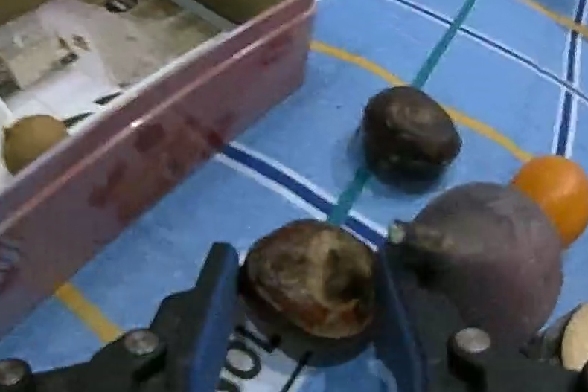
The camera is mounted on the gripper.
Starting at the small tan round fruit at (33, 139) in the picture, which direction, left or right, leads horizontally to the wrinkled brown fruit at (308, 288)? right
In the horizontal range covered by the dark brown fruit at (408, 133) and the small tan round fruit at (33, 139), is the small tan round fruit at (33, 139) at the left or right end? left
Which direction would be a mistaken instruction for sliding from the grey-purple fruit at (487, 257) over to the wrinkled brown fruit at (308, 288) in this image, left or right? right
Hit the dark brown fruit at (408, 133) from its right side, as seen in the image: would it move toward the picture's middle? yes
